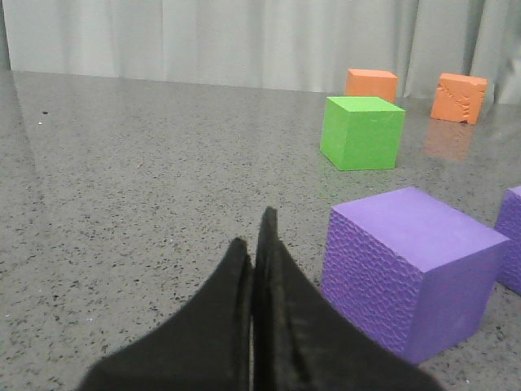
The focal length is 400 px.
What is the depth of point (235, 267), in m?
0.10
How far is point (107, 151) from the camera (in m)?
0.41
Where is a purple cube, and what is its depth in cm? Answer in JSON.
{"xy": [411, 265], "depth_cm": 16.6}
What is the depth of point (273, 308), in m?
0.09
